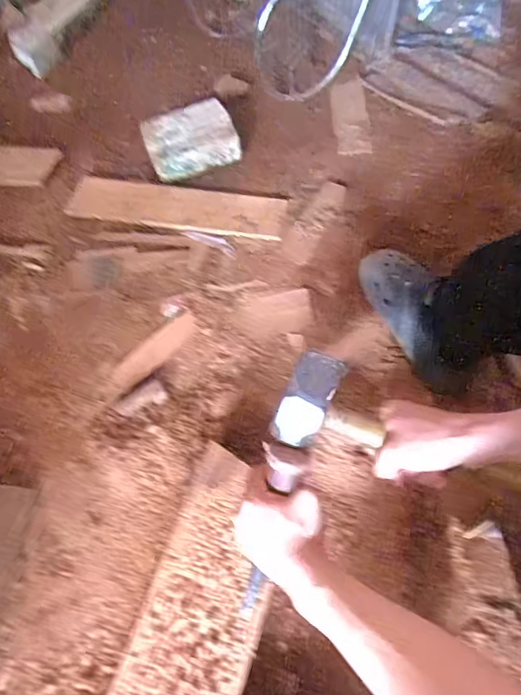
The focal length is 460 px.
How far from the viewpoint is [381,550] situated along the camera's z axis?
0.561 metres

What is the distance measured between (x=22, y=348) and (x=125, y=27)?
95.7 centimetres

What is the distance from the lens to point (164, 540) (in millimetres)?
571

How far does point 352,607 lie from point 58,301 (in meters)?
0.672

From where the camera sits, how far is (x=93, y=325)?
768mm

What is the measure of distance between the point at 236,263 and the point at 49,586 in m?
0.546

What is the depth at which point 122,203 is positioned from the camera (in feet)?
2.925

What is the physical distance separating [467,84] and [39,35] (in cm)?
107.3

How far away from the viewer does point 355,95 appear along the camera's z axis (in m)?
1.052

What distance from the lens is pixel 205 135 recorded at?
2.972 ft

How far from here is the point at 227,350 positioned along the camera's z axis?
0.731m

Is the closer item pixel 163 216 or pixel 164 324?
pixel 164 324

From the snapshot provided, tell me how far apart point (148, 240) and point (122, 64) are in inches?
29.68

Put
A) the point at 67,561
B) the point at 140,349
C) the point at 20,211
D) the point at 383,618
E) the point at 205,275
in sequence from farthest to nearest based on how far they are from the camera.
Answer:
the point at 20,211 > the point at 205,275 > the point at 140,349 > the point at 67,561 > the point at 383,618

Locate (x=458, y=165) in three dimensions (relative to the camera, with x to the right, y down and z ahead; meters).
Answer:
(0.392, -0.360, 0.920)

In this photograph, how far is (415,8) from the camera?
116.1 centimetres

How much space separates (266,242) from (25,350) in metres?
0.440

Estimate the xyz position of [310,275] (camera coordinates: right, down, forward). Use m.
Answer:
(0.086, -0.125, 0.801)

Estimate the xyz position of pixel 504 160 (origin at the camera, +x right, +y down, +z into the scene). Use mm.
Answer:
(492, -377, 938)

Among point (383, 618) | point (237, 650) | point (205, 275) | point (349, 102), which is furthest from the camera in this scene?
point (349, 102)

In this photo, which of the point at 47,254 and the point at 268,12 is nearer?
the point at 47,254

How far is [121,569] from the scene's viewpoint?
558 mm

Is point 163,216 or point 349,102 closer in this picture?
point 163,216
